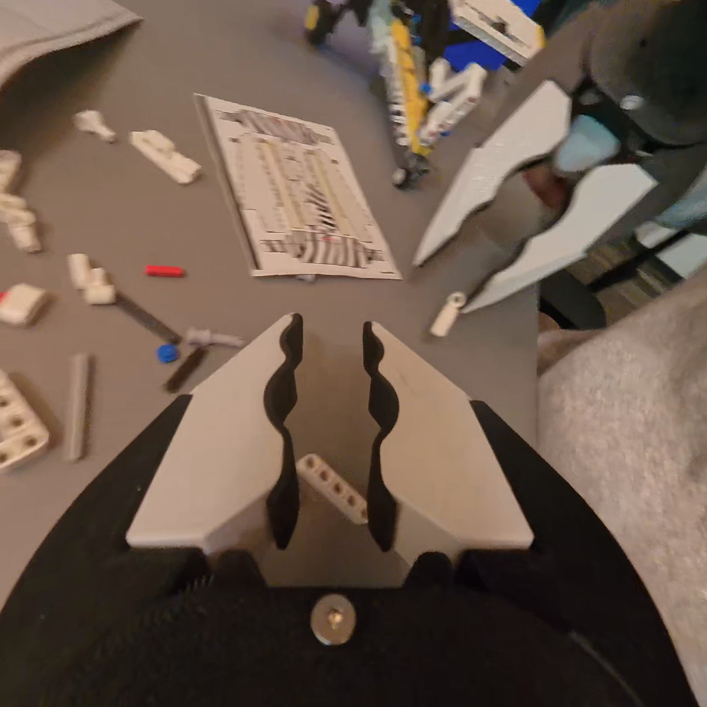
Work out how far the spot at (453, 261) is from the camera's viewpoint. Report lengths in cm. 30.0 cm
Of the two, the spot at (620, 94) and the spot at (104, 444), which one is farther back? The spot at (620, 94)
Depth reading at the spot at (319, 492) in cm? 16.4 cm
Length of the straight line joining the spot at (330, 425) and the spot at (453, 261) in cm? 18.1 cm
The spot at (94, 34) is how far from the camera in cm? 20.1 cm
